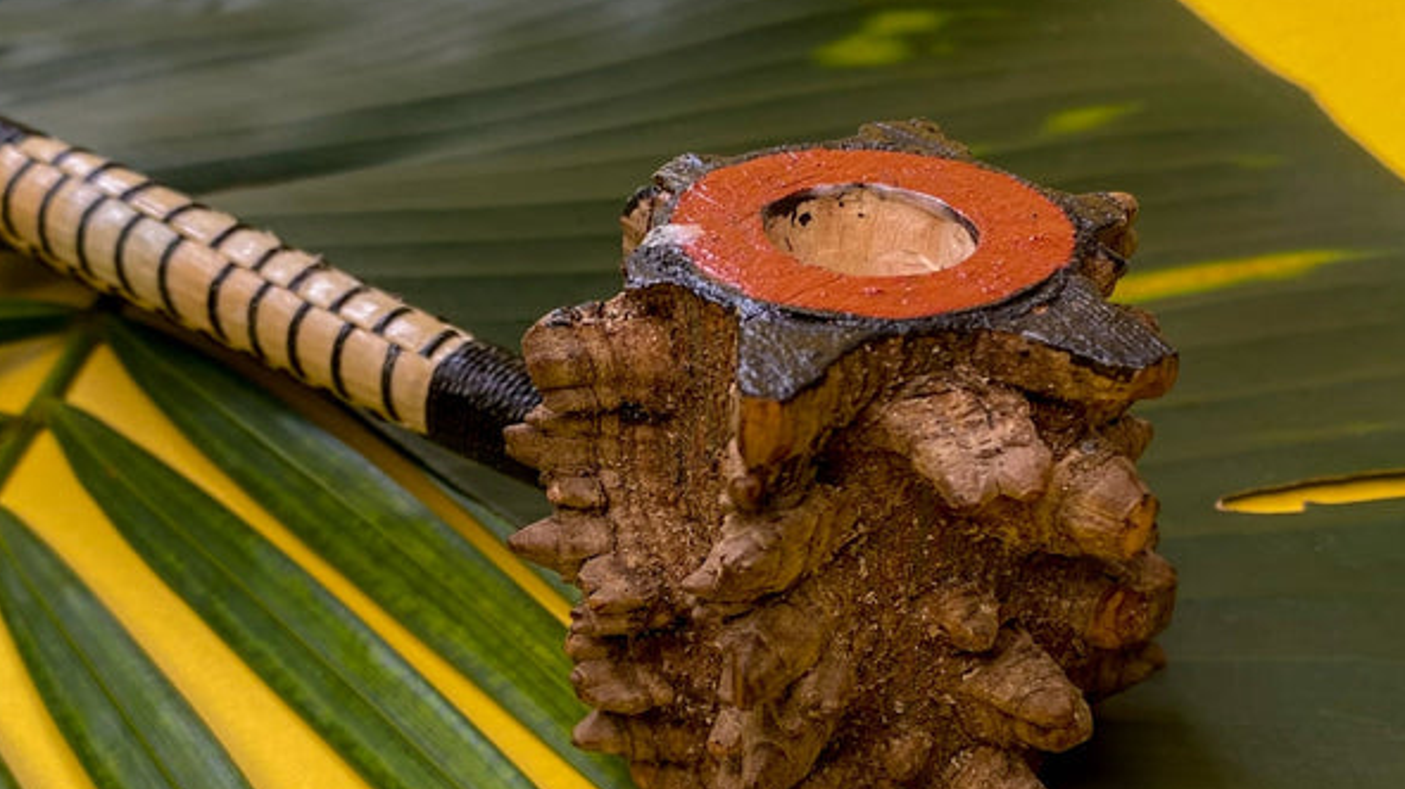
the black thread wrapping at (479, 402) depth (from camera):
12.7in
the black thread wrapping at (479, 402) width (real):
0.5in
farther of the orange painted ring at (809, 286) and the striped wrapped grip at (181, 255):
the striped wrapped grip
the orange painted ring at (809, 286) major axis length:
1.5in
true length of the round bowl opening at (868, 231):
0.8in
